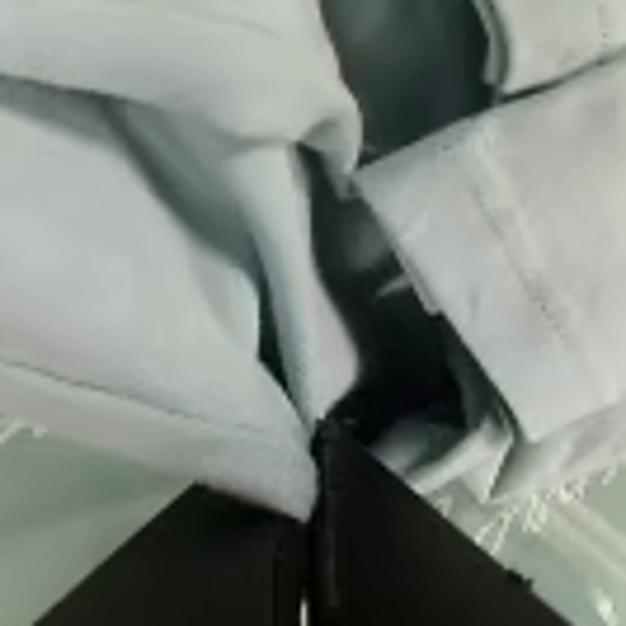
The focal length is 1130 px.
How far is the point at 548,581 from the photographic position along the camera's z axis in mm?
349

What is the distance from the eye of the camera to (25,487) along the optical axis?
0.211 metres

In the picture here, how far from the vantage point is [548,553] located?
0.341m

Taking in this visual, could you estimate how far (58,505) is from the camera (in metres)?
0.218

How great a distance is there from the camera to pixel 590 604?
375 millimetres

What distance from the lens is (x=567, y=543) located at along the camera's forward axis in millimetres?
346

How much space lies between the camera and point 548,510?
32.8 centimetres
